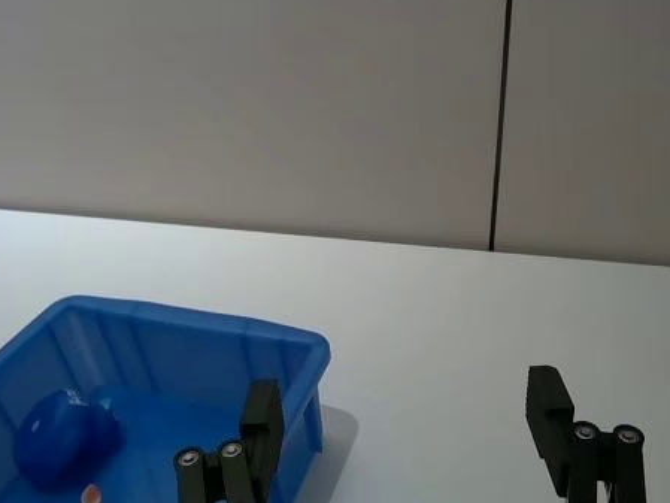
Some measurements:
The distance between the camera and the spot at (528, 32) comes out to 40.6 cm.
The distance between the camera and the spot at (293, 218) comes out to 55.6 cm.
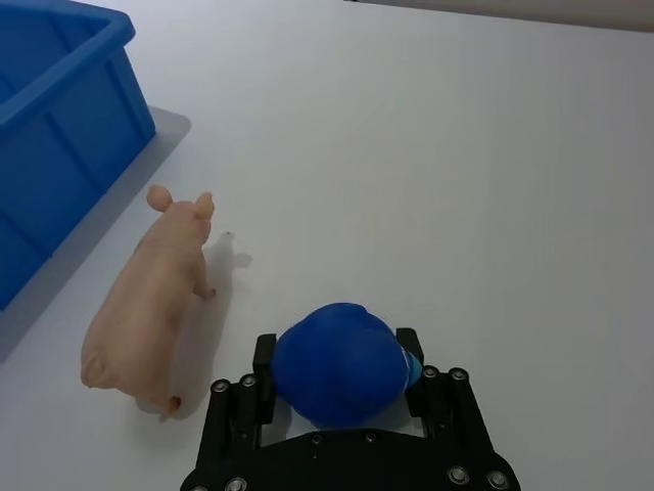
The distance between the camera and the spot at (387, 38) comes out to 33.9 cm.
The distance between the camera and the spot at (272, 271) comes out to 20.6 cm.
